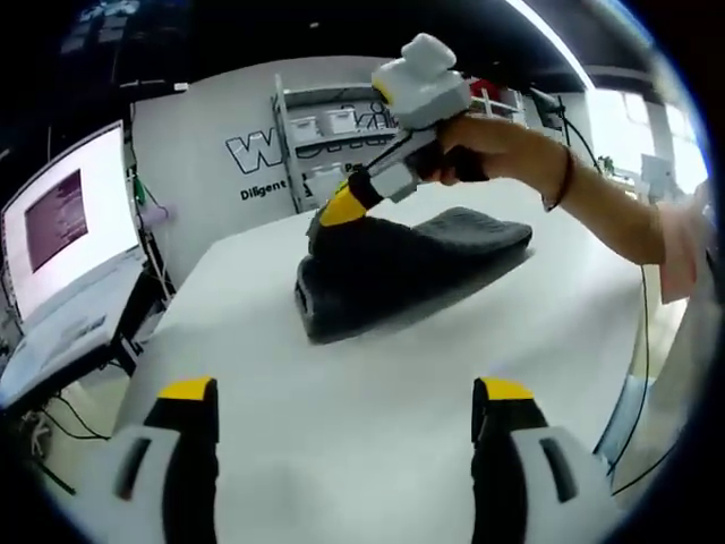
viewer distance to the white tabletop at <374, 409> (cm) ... 16.1
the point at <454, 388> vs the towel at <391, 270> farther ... towel at <391, 270>
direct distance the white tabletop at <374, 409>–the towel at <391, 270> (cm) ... 16.2
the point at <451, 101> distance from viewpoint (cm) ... 14.7
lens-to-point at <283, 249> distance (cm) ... 61.8
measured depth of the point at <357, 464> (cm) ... 12.1
